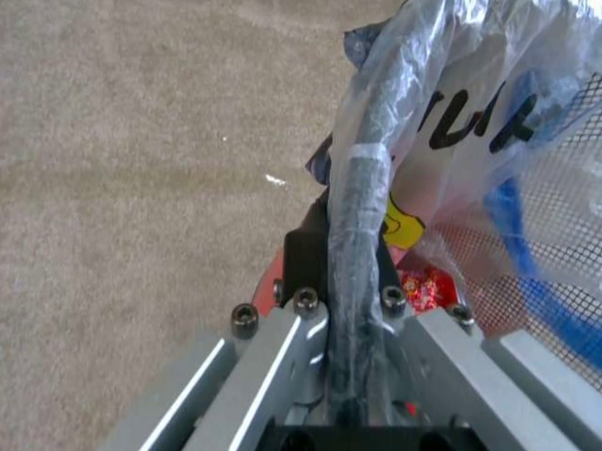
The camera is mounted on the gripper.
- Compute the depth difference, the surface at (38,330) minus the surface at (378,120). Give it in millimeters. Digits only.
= 259
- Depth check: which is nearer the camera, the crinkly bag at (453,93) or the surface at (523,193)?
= crinkly bag at (453,93)
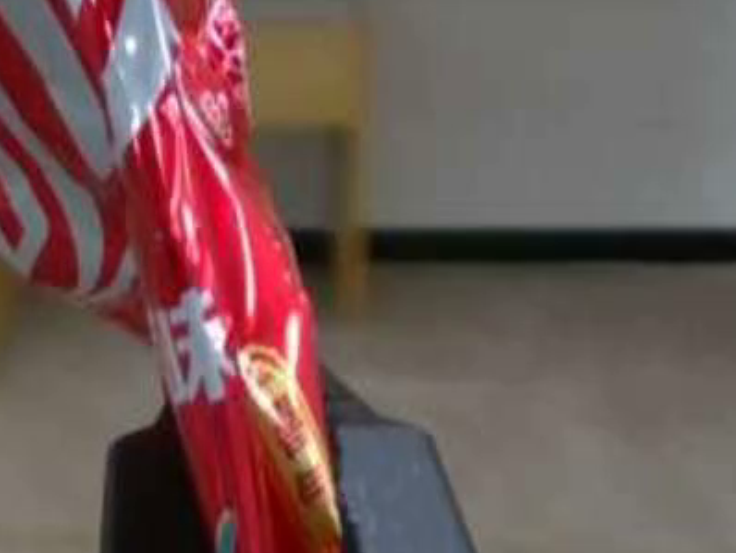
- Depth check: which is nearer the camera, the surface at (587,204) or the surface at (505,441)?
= surface at (505,441)
